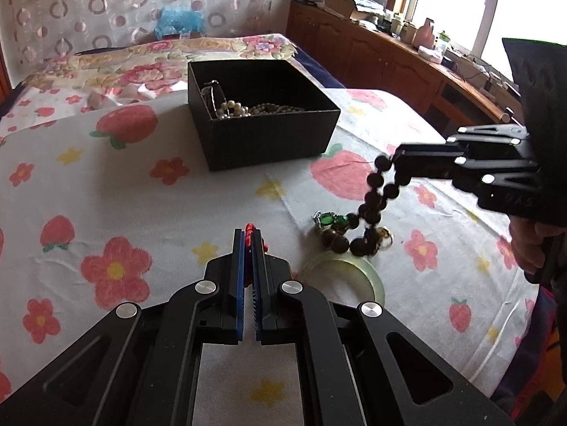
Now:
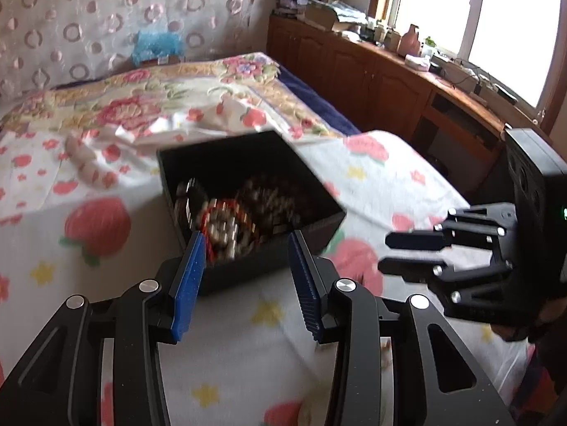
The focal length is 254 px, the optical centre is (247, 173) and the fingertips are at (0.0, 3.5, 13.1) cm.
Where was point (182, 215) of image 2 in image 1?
[207, 97]
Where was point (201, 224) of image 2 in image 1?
[220, 113]
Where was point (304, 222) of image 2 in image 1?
[307, 110]
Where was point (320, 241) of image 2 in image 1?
[321, 129]
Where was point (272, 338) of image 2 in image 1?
[274, 208]
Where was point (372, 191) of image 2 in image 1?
[370, 125]
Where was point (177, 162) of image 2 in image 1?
[205, 71]
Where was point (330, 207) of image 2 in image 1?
[330, 106]
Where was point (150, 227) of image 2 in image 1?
[174, 124]
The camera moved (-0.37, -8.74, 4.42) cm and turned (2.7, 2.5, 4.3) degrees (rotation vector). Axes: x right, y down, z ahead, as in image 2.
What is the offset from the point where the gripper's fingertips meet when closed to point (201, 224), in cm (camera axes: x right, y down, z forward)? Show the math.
In image 1: (220, 113)
Lens distortion: small
Corrected for the turn = (220, 113) rotated by (-2.7, -2.5, -4.3) degrees = (205, 128)
Parallax in y = 128 - 224 = -96 px
Pixels from centre = 128 - 173 = -45 px
Depth = (focal length * move down - pixels from centre * move ahead) / parallax = (254 * (-8.74) - (-45) * 4.42) / (-96) = (-2219.96 - (-198.9)) / (-96) = -2021.06 / (-96) = 21.1 cm
Right of the camera = (x - centre x) * depth / focal length = (201 - 247) * 21.1 / 254 = -3.8 cm
Down from the camera = (y - centre y) * depth / focal length = (224 - 173) * 21.1 / 254 = 4.2 cm
From the fingertips = (right, down, depth) - fingertips = (-3.8, 4.2, 21.1) - (0.0, 3.5, 13.1) = (-3.8, 0.7, 8.0) cm
Would the fingertips close on that exact spot? no
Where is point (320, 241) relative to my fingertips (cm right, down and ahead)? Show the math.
In image 1: (321, 129)
Lens distortion: small
Corrected for the turn = (321, 129) rotated by (-2.7, -2.5, -4.3) degrees = (306, 137)
Parallax in y = 137 - 241 = -104 px
Pixels from centre = 137 - 173 = -36 px
Depth = (focal length * move down - pixels from centre * move ahead) / parallax = (254 * (-8.74) - (-36) * 4.42) / (-104) = (-2219.96 - (-159.12)) / (-104) = -2060.84 / (-104) = 19.8 cm
Right of the camera: about 6.0 cm
Down from the camera: about 5.5 cm
From the fingertips = (right, down, depth) - fingertips = (6.0, 5.5, 19.8) - (0.0, 3.5, 13.1) = (6.0, 2.0, 6.7) cm
Would the fingertips close on that exact spot? no
